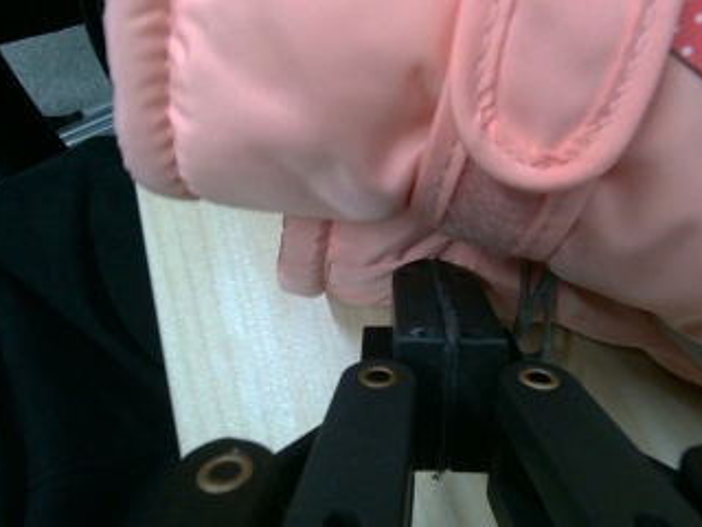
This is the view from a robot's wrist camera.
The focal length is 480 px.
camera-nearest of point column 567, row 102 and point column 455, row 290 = point column 567, row 102
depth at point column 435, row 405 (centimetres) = 7.5
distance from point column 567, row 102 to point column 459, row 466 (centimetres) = 5.9
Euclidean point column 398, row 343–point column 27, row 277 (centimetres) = 24.5
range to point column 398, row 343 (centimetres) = 7.3
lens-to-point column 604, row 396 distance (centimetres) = 10.9
